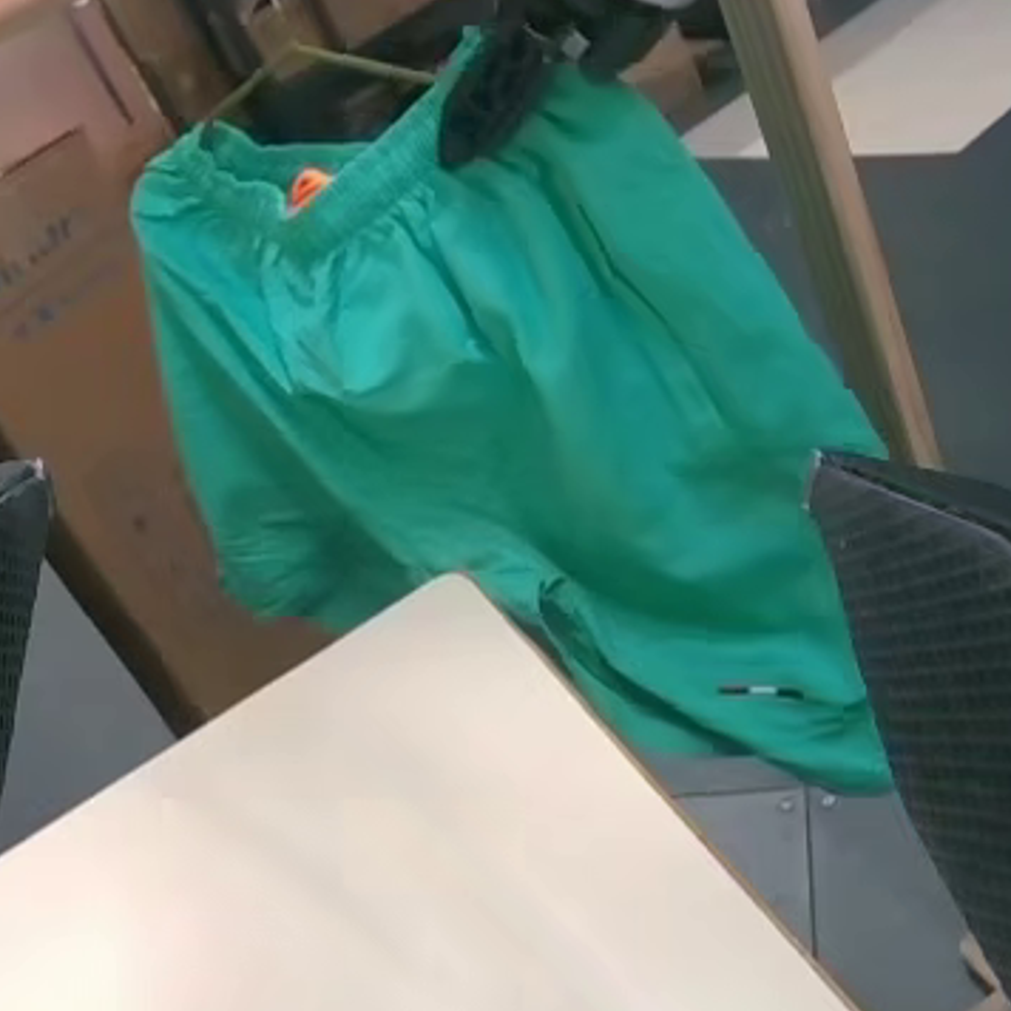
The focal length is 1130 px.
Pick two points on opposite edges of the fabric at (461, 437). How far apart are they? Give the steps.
Physical size: about 33.6 cm
Edge pixels: (183, 445), (867, 427)
Apparent size = sqrt((867 - 183)^2 + (445 - 427)^2) = 684 px
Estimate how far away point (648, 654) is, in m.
0.532
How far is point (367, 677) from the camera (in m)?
0.485
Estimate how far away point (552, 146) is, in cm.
45.7
